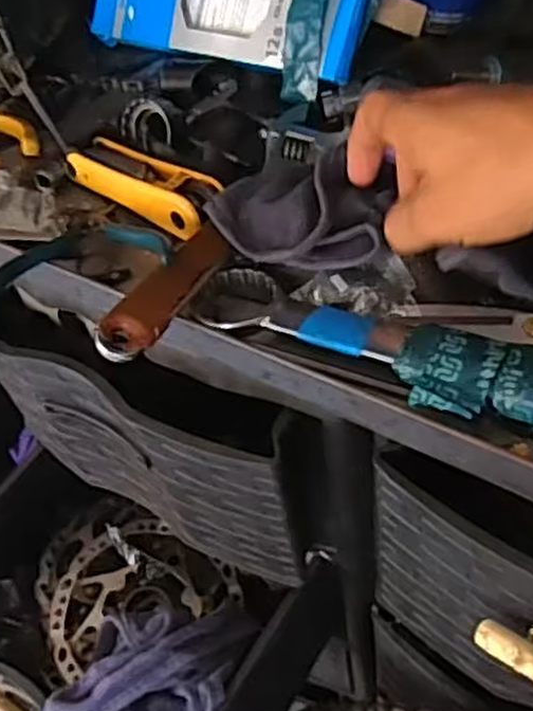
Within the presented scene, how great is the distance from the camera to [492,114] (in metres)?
0.313

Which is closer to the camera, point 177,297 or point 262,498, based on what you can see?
point 177,297

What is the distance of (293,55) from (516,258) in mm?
230

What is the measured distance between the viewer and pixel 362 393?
367mm

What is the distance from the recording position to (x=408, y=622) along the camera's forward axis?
0.525 m

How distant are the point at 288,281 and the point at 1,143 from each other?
0.267 metres

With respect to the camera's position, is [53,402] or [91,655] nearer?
[53,402]

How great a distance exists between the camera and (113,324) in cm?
38.7

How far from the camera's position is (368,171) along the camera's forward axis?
0.420 metres

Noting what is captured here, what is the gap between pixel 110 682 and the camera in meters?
0.540

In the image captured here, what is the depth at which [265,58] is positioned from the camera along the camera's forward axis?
20.81 inches

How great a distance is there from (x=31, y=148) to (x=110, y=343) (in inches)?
7.69

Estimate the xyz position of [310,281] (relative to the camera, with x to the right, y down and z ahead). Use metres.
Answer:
(0.024, -0.041, 0.420)

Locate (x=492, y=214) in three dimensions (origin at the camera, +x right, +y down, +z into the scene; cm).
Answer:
(9.7, -6.1, 32.8)

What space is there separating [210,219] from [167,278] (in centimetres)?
4.5

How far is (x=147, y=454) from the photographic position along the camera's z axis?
509 mm

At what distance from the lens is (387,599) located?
0.531m

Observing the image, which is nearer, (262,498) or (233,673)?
(262,498)

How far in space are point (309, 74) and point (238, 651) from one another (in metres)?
0.414

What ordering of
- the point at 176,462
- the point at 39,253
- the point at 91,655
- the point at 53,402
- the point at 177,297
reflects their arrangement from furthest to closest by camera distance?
the point at 91,655
the point at 53,402
the point at 176,462
the point at 39,253
the point at 177,297

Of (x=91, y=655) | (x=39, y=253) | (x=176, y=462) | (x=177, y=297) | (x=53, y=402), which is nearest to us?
(x=177, y=297)

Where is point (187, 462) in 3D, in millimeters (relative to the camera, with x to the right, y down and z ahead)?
(-50, 67, 484)

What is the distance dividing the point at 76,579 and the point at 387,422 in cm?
40.0
